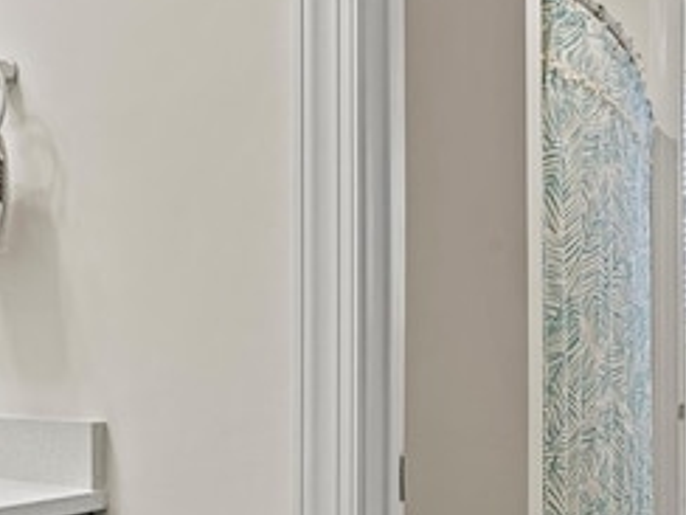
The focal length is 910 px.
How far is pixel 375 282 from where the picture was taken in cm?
119

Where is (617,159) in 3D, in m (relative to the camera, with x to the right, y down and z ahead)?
(0.72, -0.25, 2.80)

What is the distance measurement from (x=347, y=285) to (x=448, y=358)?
3.34 feet

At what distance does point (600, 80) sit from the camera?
266 centimetres

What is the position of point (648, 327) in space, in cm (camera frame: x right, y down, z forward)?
(94, 25, 324)

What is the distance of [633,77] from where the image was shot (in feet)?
10.0

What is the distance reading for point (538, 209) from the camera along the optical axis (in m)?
2.10

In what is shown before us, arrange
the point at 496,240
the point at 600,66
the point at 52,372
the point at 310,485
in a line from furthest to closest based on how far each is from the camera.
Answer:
the point at 600,66 > the point at 496,240 > the point at 52,372 > the point at 310,485

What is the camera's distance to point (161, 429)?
1249mm

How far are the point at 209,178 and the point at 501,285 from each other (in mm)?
969

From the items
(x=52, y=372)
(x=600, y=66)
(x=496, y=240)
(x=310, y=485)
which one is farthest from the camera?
(x=600, y=66)

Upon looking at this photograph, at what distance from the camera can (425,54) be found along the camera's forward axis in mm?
2202

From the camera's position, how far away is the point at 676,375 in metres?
3.40

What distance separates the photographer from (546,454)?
2.27 metres

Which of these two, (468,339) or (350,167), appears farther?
(468,339)

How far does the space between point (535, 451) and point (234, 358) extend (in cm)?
102

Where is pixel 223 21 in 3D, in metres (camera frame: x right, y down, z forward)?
(-0.17, -0.32, 1.28)

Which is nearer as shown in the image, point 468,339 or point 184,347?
point 184,347

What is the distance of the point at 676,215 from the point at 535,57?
154 centimetres

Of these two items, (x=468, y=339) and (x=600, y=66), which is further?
(x=600, y=66)

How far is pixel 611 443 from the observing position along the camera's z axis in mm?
2673

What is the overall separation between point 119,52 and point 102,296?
36 cm

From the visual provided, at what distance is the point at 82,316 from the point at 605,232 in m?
1.69
